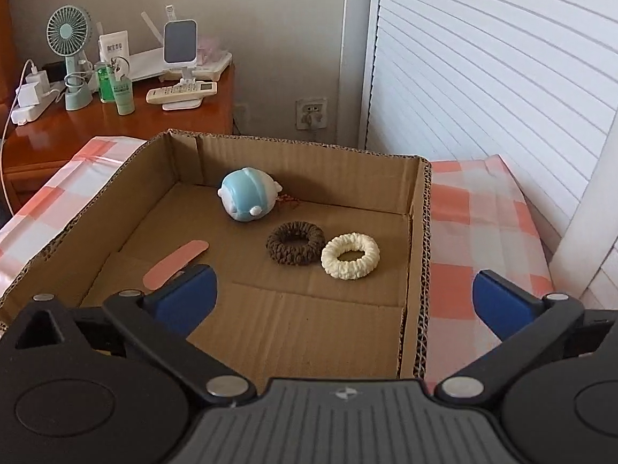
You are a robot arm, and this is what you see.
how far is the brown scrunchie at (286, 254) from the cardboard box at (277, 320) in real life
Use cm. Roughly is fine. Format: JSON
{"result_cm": 6}
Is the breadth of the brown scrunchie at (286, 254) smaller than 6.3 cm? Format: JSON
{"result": true}
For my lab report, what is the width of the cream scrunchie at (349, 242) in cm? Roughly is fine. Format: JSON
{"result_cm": 4}
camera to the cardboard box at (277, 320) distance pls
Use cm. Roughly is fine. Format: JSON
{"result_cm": 27}
